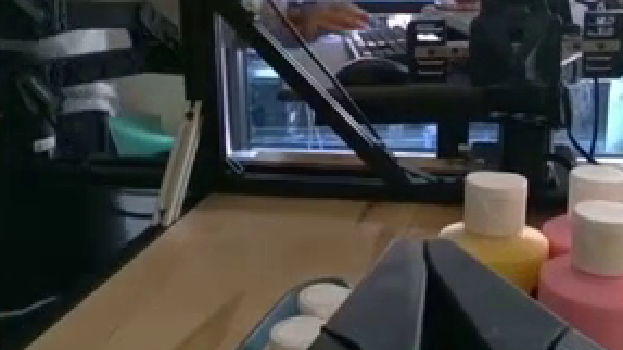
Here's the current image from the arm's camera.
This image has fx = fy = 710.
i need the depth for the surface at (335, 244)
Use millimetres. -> The depth is 668 millimetres.
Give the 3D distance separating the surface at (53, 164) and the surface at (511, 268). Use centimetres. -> Looks like 71.2 centimetres.
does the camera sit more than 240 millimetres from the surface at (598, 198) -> yes
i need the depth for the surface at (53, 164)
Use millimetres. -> 885 millimetres or so.
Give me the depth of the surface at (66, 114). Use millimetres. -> Its depth is about 923 millimetres.
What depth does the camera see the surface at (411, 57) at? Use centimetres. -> Close to 118.6 centimetres.
